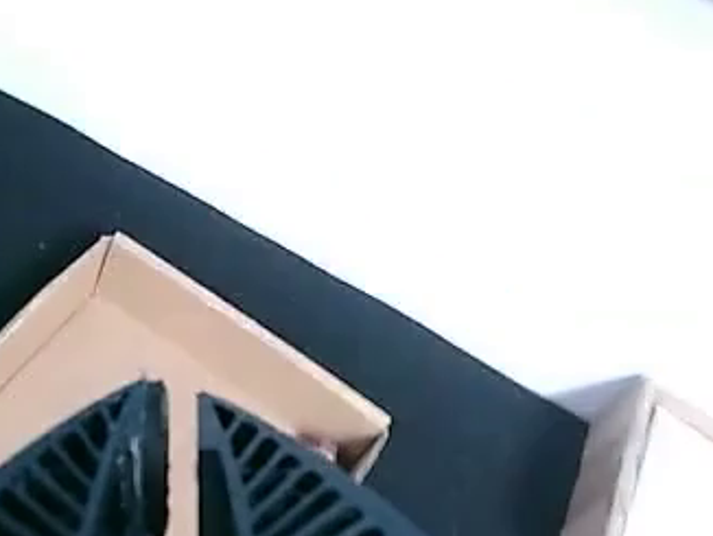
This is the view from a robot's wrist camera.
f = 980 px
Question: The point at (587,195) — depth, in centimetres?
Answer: 48

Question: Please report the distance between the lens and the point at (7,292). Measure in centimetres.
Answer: 46

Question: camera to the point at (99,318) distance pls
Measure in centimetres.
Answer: 47

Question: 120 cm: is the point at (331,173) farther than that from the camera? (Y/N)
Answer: N

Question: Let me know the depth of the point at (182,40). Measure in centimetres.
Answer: 48

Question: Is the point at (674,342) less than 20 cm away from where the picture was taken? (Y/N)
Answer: N

